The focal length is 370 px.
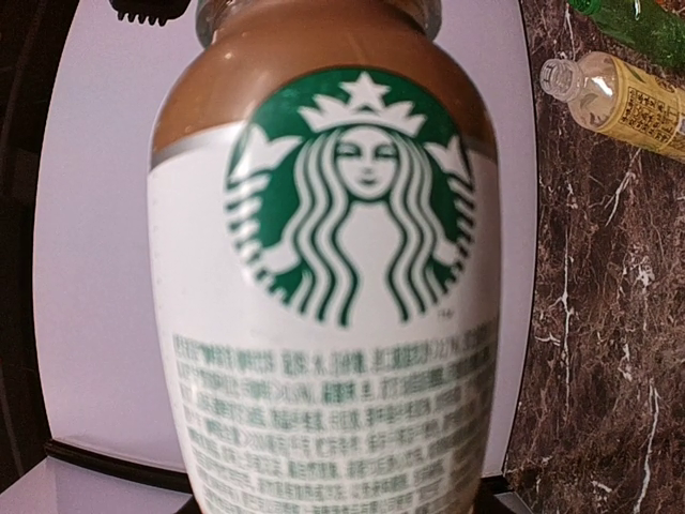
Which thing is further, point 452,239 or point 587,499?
point 587,499

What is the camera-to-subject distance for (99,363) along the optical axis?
1.882ft

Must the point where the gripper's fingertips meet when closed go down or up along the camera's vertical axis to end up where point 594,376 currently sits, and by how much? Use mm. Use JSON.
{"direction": "down", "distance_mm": 100}

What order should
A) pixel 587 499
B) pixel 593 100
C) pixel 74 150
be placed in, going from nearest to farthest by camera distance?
pixel 593 100 < pixel 587 499 < pixel 74 150

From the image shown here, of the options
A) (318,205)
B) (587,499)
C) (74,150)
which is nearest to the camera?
(318,205)

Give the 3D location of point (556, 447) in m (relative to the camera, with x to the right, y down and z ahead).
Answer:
(0.332, 0.282, 0.429)

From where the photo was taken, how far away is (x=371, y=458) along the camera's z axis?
51 millimetres

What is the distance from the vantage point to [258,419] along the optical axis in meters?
0.05

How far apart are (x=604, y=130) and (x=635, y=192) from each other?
19.5cm

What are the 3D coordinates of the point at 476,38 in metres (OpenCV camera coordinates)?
(0.268, -0.412, 0.568)

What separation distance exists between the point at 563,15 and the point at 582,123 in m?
0.39

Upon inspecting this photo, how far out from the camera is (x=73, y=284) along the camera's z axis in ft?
1.86

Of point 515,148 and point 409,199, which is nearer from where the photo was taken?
point 409,199

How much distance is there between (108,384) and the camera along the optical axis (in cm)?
57.5

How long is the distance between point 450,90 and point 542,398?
1.949 ft

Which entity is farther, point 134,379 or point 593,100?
point 134,379

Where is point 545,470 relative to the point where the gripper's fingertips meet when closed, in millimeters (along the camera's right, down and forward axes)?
(325, 275, 345)

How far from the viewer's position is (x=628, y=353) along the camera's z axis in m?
0.32

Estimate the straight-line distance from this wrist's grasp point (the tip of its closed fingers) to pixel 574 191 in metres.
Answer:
0.52

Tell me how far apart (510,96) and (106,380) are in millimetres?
913

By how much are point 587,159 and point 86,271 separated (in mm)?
838

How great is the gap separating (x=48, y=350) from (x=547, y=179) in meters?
0.98

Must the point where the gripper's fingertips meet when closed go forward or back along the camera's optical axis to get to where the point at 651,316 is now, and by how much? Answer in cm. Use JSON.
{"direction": "forward", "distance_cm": 20.1}

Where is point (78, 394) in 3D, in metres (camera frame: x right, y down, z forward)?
(-0.510, 0.272, 0.576)

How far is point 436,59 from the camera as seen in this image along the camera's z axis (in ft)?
0.18

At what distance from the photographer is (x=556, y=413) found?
0.45 m

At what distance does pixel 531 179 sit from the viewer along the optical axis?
573mm
